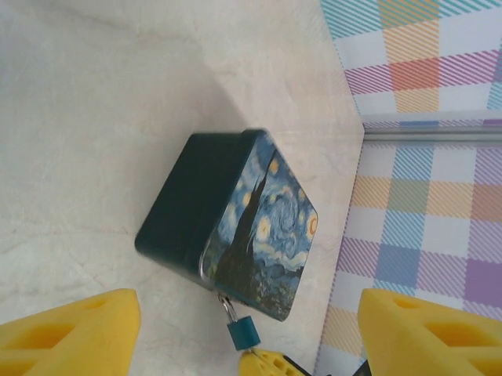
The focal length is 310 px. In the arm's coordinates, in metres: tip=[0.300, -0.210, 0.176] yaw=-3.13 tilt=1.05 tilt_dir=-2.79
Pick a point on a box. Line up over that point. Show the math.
Box: pixel (235, 212)
Going straight down, the gripper lands at: (8, 229)
Error right in the image ~ 0.114 m
Error up in the image ~ -0.004 m
Image right, in the arm's axes = (cos(yaw), sin(yaw)) = (cos(-3.13), sin(-3.13)) = (-1.000, -0.012)
Image up, in the arm's axes = (-sin(yaw), cos(yaw)) = (0.012, -1.000)
Move = error right * image right + error up * image up = 0.114 * (-1.000, -0.012) + (-0.004) * (0.012, -1.000) = (-0.114, 0.003) m
Goal = tip + move = (0.300, -0.210) + (-0.114, 0.003) = (0.186, -0.207) m
Length of the move = sqrt((-0.114)**2 + 0.003**2) = 0.114 m
Lined up before moving (within 0.02 m)? 0.114 >= 0.02, so no
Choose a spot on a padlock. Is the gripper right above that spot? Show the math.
Padlock: pixel (244, 331)
Going straight down, the gripper lands at: (8, 229)
Error right in the image ~ 0.135 m
Error up in the image ~ -0.117 m
Image right, in the arm's axes = (cos(yaw), sin(yaw)) = (cos(-3.13), sin(-3.13)) = (-1.000, -0.012)
Image up, in the arm's axes = (-sin(yaw), cos(yaw)) = (0.012, -1.000)
Move = error right * image right + error up * image up = 0.135 * (-1.000, -0.012) + (-0.117) * (0.012, -1.000) = (-0.136, 0.115) m
Goal = tip + move = (0.300, -0.210) + (-0.136, 0.115) = (0.164, -0.095) m
Length of the move = sqrt((-0.136)**2 + 0.115**2) = 0.178 m
Lined up (within 0.02 m)? 0.178 >= 0.02, so no
